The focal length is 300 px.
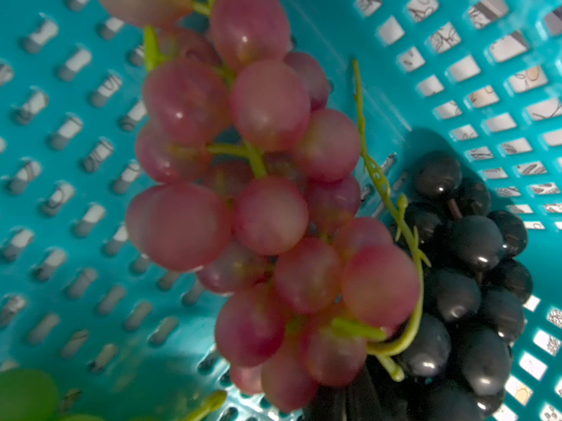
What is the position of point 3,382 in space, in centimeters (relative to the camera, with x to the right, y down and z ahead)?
(-6.9, 4.1, 9.4)

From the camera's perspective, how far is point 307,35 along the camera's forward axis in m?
0.10

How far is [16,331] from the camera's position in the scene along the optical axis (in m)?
0.10

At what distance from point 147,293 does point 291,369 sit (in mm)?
55

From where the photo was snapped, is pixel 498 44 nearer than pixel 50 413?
Yes

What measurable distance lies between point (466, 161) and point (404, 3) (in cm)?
6.0

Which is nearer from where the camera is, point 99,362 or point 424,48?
point 424,48

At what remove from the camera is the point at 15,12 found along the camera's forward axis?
88 millimetres

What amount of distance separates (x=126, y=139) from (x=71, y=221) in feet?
0.09

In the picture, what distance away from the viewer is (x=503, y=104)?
0.08m

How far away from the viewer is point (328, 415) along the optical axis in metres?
0.07

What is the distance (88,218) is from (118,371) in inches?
1.86

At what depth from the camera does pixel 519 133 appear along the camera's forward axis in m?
0.08

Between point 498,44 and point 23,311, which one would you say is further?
point 23,311

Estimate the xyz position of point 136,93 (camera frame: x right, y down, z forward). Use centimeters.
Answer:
(-4.1, -3.2, 9.6)

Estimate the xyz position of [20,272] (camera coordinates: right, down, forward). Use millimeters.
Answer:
(-70, 16, 100)

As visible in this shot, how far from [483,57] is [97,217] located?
0.392 ft

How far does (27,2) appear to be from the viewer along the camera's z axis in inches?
3.47

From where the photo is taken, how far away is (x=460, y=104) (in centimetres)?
8.8

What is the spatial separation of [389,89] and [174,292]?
99 millimetres

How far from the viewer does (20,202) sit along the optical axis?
0.10 metres
